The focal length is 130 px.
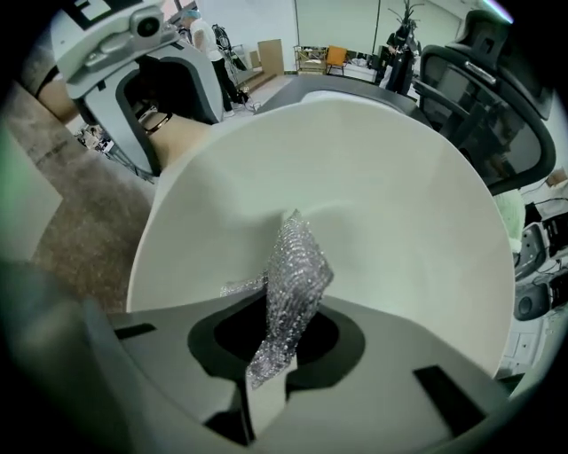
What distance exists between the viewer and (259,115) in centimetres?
8.6

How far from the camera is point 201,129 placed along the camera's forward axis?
3.38 inches

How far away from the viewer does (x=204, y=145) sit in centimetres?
8.2

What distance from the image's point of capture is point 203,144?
0.082 meters
